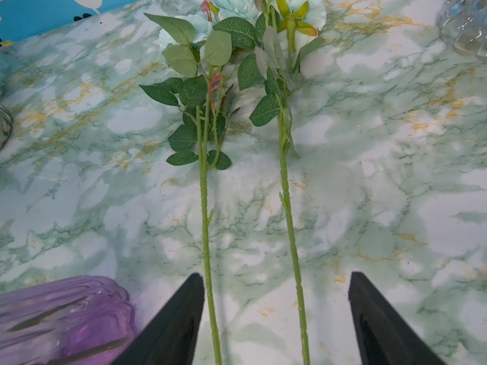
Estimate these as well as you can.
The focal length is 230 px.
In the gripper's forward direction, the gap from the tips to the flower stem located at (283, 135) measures 13.7 centimetres.
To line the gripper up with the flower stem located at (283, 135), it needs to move 1.1 centimetres right.
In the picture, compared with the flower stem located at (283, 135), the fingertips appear lower.
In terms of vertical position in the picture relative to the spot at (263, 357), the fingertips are further up.
